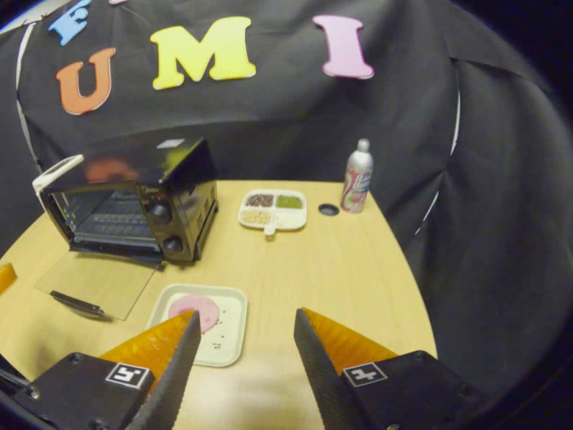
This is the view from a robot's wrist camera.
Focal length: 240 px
Question: As seen in the photo, which lies farther from the camera: the point at (x=179, y=90) or the table seen at (x=328, y=277)? Return JSON.
Answer: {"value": "point at (x=179, y=90)"}

Question: As seen in the photo, which lies farther from the camera: the point at (x=65, y=131) or the point at (x=110, y=319)? Return JSON.
Answer: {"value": "point at (x=65, y=131)"}

Question: As seen in the photo, which lies farther from the camera: the point at (x=65, y=191) or the point at (x=80, y=257)? Return JSON.
Answer: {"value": "point at (x=80, y=257)"}

